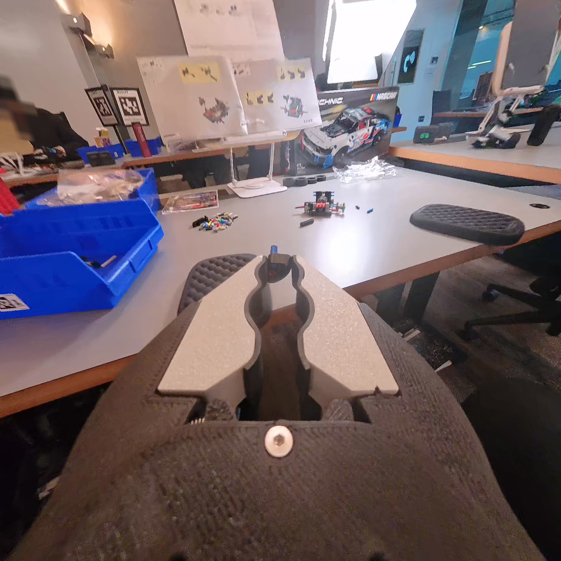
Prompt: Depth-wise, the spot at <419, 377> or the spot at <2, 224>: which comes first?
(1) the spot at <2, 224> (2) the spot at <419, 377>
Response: (2)

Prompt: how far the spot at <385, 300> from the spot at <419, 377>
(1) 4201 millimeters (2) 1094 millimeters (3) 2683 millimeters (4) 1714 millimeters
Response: (2)

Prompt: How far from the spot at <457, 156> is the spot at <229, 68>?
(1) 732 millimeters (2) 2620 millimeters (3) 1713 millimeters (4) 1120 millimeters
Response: (1)

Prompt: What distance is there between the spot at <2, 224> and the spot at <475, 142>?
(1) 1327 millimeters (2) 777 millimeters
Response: (1)

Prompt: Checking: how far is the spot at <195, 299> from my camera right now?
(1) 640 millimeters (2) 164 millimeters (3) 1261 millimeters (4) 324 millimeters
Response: (4)

